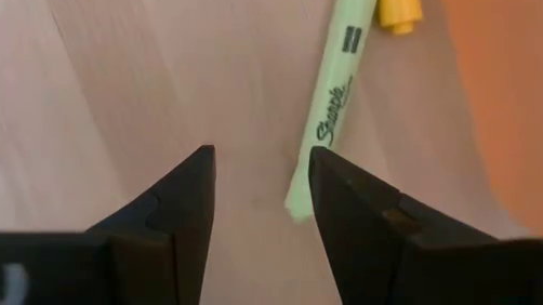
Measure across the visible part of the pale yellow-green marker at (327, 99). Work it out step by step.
True span ~ 1.5 cm
Opposite edges: (313, 96), (345, 104)
Apparent span = sqrt((345 - 313)**2 + (104 - 96)**2) = 33 px
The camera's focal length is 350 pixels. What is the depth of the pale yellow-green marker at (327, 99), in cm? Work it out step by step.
Distance = focal length * true span / apparent span = 350 * 1.5 / 33 = 15.9 cm
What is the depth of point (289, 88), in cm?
18.3
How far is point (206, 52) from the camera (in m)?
0.182
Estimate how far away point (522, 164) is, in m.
0.184
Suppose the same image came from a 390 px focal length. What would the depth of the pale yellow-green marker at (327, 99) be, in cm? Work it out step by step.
Distance = focal length * true span / apparent span = 390 * 1.5 / 33 = 17.7 cm
